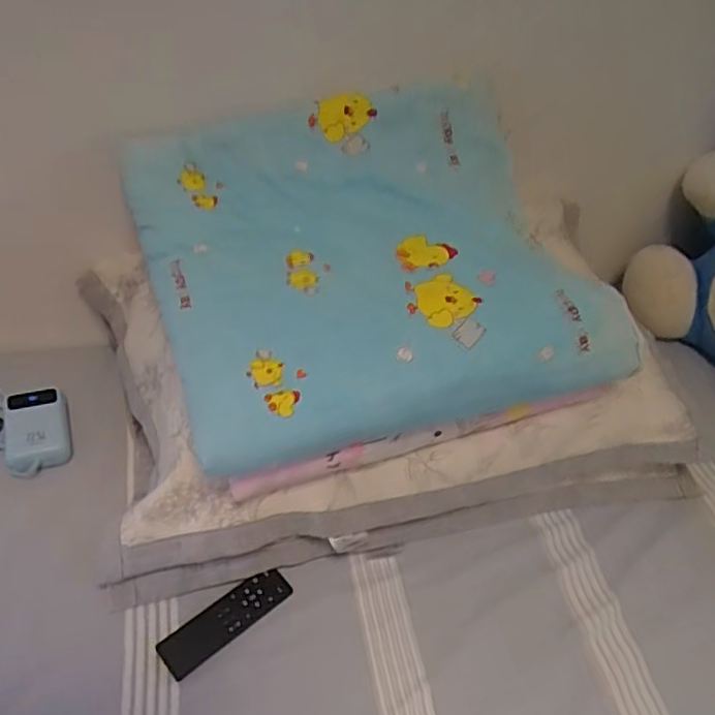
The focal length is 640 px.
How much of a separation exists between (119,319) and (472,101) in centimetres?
48.9

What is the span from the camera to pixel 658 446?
0.747 m

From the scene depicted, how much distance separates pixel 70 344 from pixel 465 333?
0.543 m

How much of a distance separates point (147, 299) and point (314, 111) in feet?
0.915

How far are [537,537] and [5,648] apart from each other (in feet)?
1.880

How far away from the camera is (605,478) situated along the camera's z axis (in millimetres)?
801

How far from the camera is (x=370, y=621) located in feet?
2.164

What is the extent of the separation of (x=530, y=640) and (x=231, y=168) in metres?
0.584

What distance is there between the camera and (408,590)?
694 mm

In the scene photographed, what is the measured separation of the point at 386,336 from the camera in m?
0.597

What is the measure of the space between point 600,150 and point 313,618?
650mm

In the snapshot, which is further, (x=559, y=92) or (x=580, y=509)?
(x=580, y=509)

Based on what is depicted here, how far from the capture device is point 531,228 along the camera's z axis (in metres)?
0.745

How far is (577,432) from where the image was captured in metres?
0.717

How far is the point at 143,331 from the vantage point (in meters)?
0.739

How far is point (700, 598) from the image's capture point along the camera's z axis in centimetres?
70.7

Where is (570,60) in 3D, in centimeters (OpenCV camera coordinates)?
(22.5, -31.3, 67.7)

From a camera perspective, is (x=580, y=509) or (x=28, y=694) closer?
(x=28, y=694)

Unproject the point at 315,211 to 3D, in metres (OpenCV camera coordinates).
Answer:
(-0.045, -0.156, 0.688)

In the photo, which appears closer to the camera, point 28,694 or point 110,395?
point 28,694

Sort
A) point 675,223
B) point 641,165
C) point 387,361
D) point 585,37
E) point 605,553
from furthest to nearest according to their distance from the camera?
point 675,223, point 641,165, point 605,553, point 585,37, point 387,361

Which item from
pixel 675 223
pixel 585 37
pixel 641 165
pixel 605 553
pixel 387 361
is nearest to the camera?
pixel 387 361

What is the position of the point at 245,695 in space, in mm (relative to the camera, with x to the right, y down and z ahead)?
(-105, 316, 601)
